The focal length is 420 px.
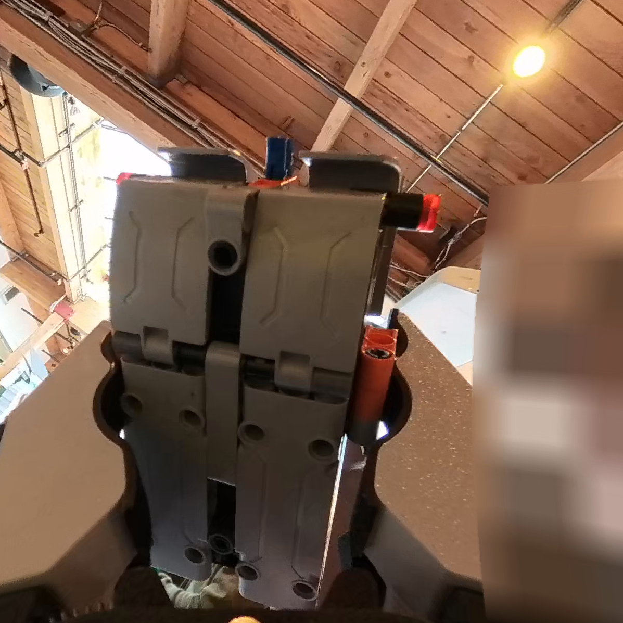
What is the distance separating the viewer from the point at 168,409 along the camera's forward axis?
3.80 inches

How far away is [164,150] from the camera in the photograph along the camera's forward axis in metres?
0.094

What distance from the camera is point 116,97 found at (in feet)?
9.389

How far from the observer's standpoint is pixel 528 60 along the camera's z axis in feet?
7.078

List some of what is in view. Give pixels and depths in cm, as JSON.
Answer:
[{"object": "grey building-block model", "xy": [244, 284], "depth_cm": 9.3}]

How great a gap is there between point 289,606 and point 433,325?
8.522 feet

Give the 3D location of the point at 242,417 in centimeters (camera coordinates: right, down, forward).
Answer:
(-1.7, 2.6, 9.5)

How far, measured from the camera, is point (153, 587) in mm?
53

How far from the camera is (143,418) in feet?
0.324

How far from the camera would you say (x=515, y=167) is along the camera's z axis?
2698 millimetres

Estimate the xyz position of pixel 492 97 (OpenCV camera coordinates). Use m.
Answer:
(0.902, -1.086, 2.464)

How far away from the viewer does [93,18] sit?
3045 mm
